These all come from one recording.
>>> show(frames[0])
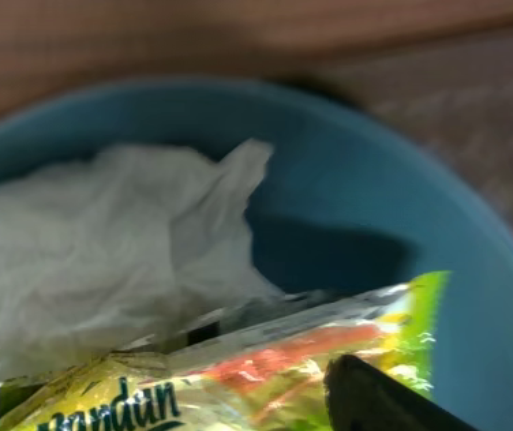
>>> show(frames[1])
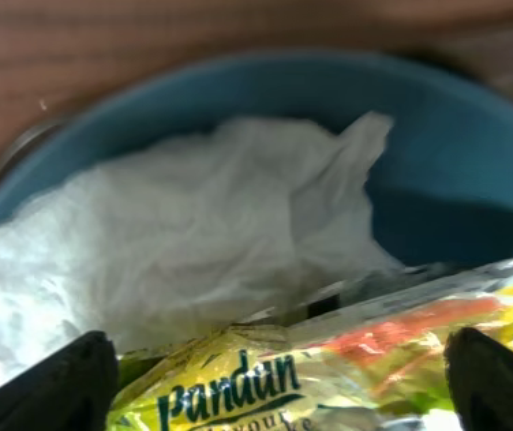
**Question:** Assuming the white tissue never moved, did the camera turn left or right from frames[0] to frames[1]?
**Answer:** Left

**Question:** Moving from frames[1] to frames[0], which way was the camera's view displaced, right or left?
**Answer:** Right

